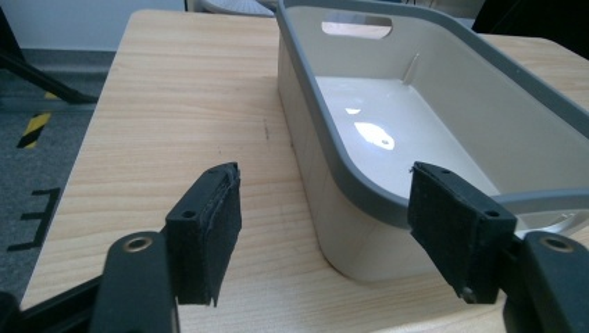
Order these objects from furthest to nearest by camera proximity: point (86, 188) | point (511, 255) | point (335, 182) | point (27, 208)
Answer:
1. point (27, 208)
2. point (86, 188)
3. point (335, 182)
4. point (511, 255)

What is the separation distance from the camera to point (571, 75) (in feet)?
1.646

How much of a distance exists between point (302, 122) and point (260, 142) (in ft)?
0.192

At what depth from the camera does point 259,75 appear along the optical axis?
348mm

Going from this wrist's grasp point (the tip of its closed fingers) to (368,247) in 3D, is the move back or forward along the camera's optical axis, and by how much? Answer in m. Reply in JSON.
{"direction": "forward", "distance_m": 0.043}

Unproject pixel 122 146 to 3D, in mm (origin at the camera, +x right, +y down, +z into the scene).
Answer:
(-138, -16, 241)

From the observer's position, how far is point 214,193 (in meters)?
0.080

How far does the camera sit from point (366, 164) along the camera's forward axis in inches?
10.54

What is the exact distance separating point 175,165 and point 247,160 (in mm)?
57

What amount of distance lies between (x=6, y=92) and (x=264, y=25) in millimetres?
1146

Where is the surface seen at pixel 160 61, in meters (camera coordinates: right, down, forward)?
(-0.152, -0.119, 0.339)

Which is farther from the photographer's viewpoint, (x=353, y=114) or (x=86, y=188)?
(x=353, y=114)

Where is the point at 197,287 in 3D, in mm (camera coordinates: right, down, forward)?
(-23, 29, 71)

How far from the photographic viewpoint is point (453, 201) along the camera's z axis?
0.077 metres

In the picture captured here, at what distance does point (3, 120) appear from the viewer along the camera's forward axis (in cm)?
96.6

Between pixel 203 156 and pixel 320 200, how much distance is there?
111mm

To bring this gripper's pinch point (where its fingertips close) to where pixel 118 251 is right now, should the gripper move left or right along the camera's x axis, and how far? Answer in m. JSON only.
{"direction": "left", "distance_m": 0.046}

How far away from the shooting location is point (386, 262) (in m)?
0.167

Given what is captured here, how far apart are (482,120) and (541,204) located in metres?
0.161

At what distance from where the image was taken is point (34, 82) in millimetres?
1007

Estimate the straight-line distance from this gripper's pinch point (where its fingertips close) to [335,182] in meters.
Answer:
0.030

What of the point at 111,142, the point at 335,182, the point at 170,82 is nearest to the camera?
the point at 335,182

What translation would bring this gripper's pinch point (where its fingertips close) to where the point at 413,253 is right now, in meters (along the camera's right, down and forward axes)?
(0.054, 0.039, 0.048)

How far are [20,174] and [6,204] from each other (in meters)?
0.106

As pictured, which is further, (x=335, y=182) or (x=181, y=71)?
(x=181, y=71)

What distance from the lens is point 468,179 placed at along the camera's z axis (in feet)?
0.893

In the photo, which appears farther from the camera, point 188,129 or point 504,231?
point 188,129
